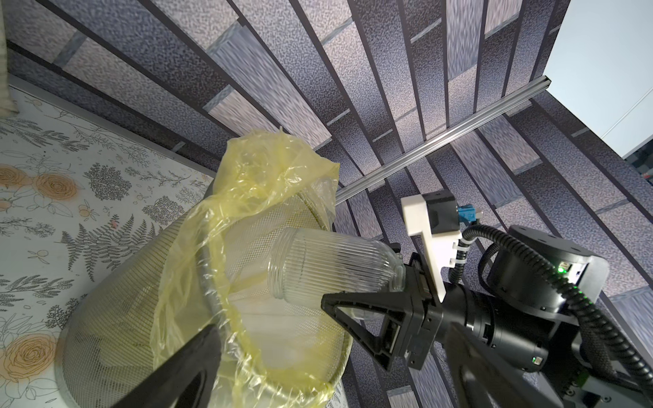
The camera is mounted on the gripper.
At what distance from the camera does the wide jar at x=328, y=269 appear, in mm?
234 mm
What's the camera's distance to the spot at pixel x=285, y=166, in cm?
18.9 cm
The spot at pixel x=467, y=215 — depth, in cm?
20.4 cm
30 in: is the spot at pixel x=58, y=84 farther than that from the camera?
nope
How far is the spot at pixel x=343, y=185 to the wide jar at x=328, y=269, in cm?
70.6 cm
